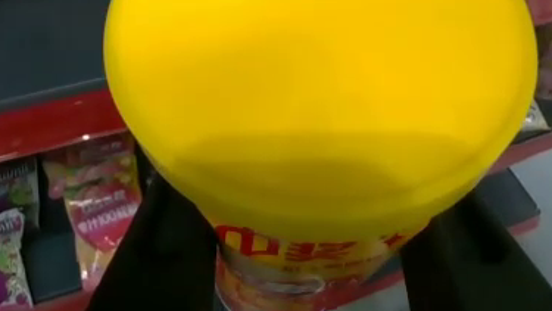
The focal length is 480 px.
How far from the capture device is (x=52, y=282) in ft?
2.331

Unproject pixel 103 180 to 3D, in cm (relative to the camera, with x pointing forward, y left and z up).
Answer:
(76.2, 27.4, -4.0)

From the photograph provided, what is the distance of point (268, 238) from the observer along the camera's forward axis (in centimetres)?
6.8

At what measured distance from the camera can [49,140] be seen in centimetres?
38.6

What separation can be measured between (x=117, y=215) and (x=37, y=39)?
0.379m

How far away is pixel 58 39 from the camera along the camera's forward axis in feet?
1.361

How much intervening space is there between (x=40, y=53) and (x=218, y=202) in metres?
0.402

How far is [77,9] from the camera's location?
0.438 m

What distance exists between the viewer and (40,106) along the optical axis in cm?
37.3

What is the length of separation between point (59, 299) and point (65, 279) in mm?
31

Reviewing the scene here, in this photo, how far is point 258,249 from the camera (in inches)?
3.02

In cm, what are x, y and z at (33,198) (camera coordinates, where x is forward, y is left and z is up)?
(76.7, 39.2, -6.9)

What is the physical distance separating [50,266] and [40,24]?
16.95 inches

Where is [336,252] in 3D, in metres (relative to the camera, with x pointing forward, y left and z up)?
(0.072, -0.009, -0.015)

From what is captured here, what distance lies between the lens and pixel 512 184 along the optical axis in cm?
132.1

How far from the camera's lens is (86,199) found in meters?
0.741
